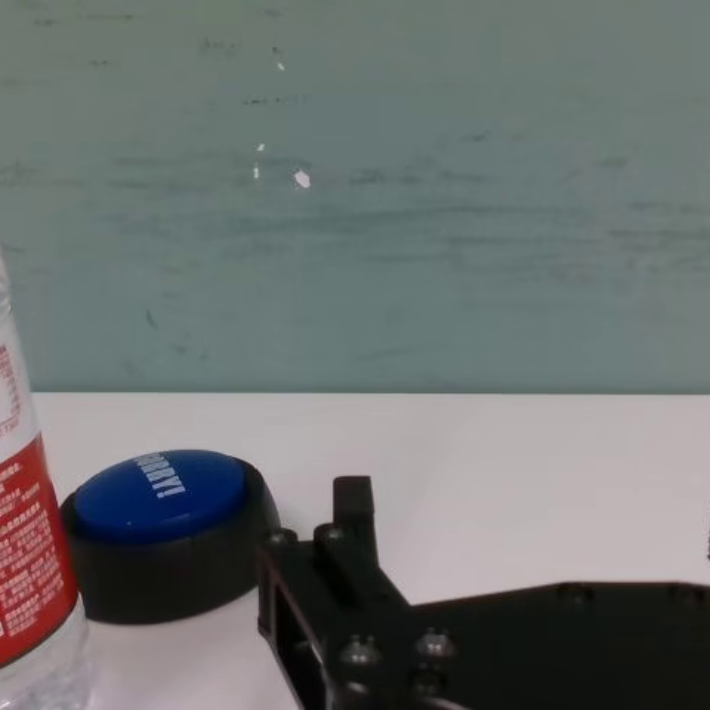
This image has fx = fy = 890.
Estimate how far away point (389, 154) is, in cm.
46.7
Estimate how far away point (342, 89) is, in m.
0.463
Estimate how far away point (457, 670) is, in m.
0.106
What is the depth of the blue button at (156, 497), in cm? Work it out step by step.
Actual size: about 6.2 cm
Edges: (76, 511), (244, 483)
Apparent size = sqrt((244 - 76)^2 + (511 - 483)^2) = 170 px
Depth = focal length * actual size / apparent size = 890 * 6.2 / 170 = 32.5 cm
